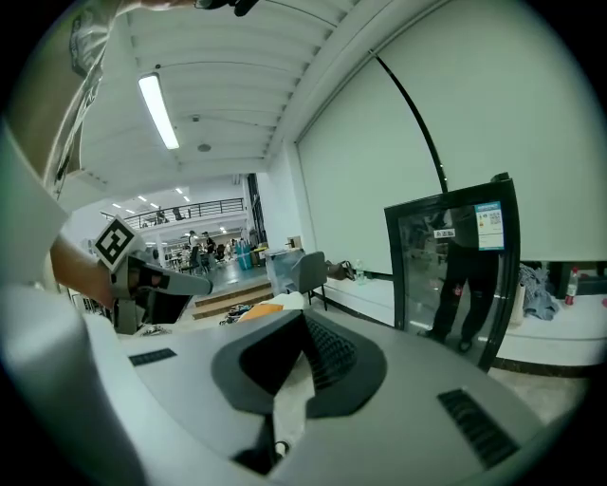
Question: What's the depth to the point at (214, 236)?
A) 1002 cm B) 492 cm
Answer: B)

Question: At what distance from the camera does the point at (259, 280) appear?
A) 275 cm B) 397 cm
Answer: A)

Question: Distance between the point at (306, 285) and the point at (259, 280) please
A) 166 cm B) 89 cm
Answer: A)

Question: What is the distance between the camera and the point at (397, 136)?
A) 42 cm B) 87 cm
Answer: B)

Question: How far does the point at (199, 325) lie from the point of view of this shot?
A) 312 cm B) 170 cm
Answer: B)

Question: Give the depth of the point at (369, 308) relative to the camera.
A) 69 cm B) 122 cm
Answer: B)

